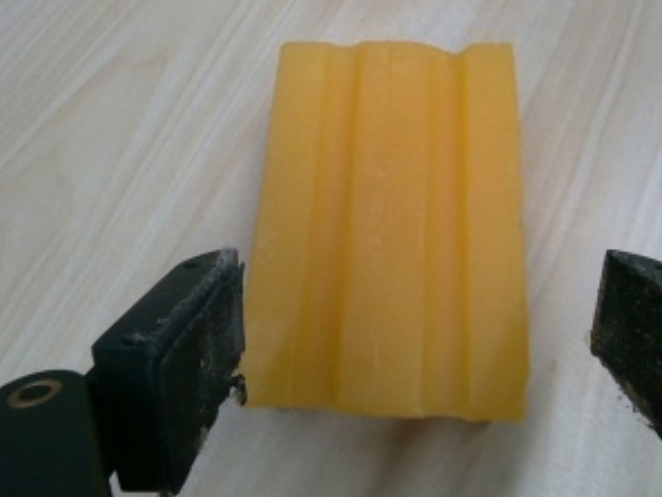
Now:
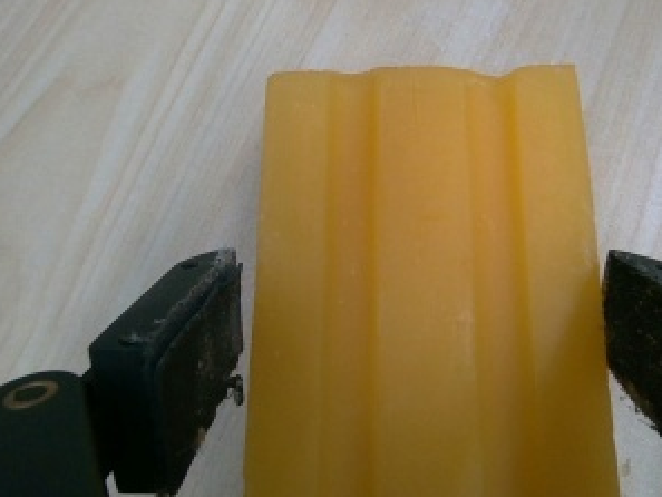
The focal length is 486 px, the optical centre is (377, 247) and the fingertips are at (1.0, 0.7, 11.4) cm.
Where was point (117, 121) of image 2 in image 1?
[159, 89]
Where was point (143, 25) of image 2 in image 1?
[187, 20]
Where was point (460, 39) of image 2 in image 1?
[435, 37]
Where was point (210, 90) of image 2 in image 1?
[236, 69]
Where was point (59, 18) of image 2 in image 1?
[121, 12]
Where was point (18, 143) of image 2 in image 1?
[80, 103]
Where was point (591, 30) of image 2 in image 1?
[539, 34]
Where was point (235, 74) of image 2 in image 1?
[256, 58]
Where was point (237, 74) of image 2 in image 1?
[258, 57]
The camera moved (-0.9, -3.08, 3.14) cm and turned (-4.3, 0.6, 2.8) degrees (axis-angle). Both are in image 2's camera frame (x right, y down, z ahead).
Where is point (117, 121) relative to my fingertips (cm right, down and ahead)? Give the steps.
Match in image 1: (159, 89)
Lens distortion: small
Without the rotation = (159, 89) rotated by (4.3, -0.6, -2.8) degrees = (138, 58)
Shift in y = 58 - 121 = -63 px
Pixels from centre = 58 - 247 = -189 px
Depth = (focal length * move down - pixels from centre * move ahead) / shift = (486 * (-3.08) - (-189) * 3.14) / (-63) = (-1496.88 - (-593.46)) / (-63) = -903.42 / (-63) = 14.3 cm
Right of the camera = (x - centre x) * depth / focal length = (117 - 377) * 14.3 / 486 = -7.7 cm
Down from the camera = (y - centre y) * depth / focal length = (121 - 247) * 14.3 / 486 = -3.7 cm
Offset = (right, down, depth) - fingertips = (-7.7, -3.7, 14.3) - (1.0, 0.7, 11.4) = (-8.7, -4.4, 2.9) cm
Is that point where the fingertips would close? no
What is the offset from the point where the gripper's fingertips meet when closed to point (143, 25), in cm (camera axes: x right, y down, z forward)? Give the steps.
Match in image 1: (187, 20)
Lens distortion: small
Without the rotation = (187, 20) rotated by (4.3, -0.6, -2.8) degrees = (161, -17)
Shift in y = -17 - 25 = -42 px
Pixels from centre = -17 - 247 = -264 px
Depth = (focal length * move down - pixels from centre * move ahead) / shift = (486 * (-3.08) - (-264) * 3.14) / (-42) = (-1496.88 - (-828.96)) / (-42) = -667.92 / (-42) = 15.9 cm
Right of the camera = (x - centre x) * depth / focal length = (143 - 377) * 15.9 / 486 = -7.7 cm
Down from the camera = (y - centre y) * depth / focal length = (25 - 247) * 15.9 / 486 = -7.3 cm
Offset = (right, down, depth) - fingertips = (-7.7, -7.3, 15.9) - (1.0, 0.7, 11.4) = (-8.7, -8.0, 4.5) cm
Is that point where the fingertips would close? no
